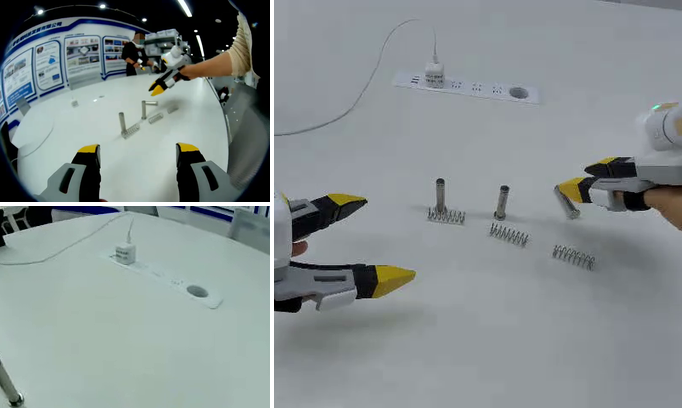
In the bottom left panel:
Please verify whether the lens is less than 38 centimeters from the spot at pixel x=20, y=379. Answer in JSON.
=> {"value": true}
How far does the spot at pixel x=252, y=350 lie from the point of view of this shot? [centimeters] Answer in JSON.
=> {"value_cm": 25.0}
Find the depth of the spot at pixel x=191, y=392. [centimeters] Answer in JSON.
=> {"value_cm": 19.2}
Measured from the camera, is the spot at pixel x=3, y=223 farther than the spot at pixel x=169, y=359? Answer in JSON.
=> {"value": true}
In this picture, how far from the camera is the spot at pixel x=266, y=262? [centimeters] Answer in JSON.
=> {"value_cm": 61.9}
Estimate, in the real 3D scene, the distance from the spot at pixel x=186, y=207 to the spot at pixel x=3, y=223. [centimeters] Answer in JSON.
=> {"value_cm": 189.7}
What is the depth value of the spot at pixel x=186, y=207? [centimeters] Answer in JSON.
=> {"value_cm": 202.5}
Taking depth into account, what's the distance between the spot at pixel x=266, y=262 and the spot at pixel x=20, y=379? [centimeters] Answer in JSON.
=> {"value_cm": 75.8}
